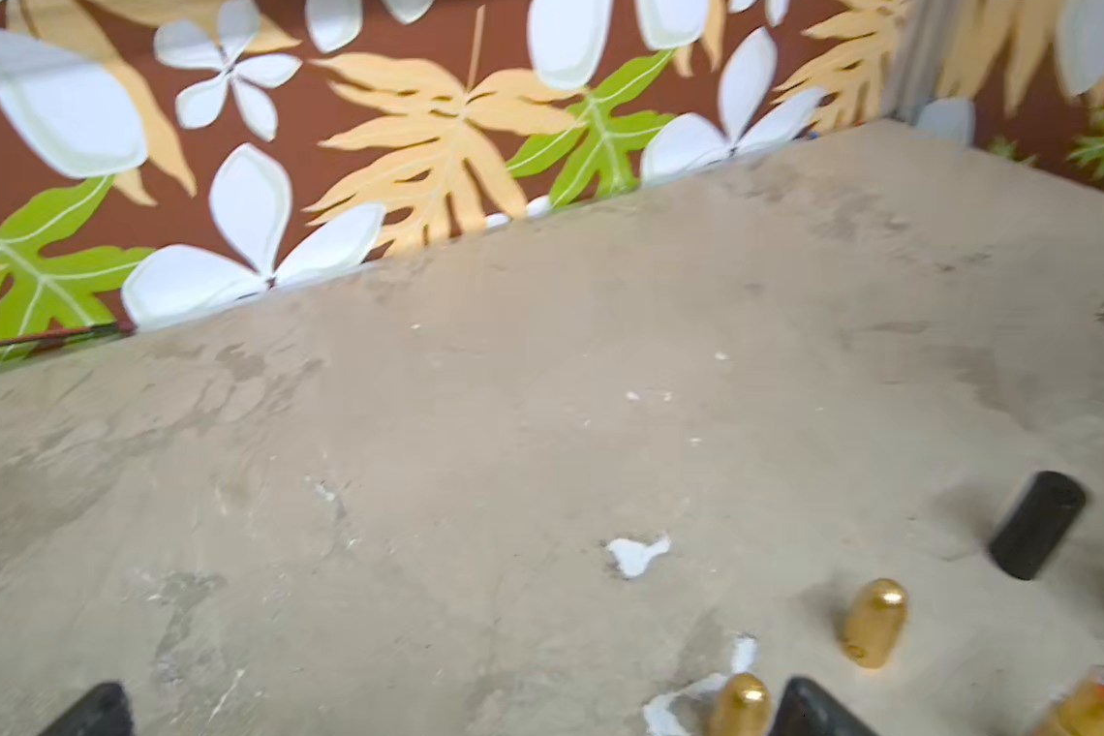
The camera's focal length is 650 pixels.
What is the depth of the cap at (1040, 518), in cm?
27.5
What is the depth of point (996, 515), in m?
0.323
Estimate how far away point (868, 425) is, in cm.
37.4
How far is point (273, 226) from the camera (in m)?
0.556
